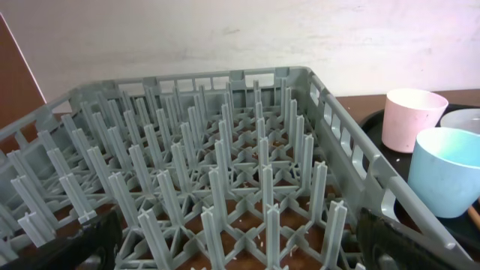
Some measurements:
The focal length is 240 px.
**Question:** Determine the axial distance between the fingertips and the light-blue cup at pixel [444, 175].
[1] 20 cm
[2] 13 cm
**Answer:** 2

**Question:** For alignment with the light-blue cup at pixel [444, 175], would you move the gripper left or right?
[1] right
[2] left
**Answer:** 1

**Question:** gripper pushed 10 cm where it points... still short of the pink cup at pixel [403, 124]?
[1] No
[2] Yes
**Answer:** 2

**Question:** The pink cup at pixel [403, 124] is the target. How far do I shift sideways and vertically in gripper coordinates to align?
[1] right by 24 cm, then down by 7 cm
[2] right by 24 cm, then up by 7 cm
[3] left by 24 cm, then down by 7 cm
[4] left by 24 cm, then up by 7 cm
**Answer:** 1

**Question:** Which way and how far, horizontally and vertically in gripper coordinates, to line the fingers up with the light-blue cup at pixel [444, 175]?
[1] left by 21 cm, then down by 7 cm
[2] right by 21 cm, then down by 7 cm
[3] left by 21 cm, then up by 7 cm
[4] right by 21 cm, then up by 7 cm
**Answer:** 2

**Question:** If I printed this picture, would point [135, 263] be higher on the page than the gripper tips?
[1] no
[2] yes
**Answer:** 1

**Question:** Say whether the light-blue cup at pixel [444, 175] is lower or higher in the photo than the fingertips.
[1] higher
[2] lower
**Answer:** 1

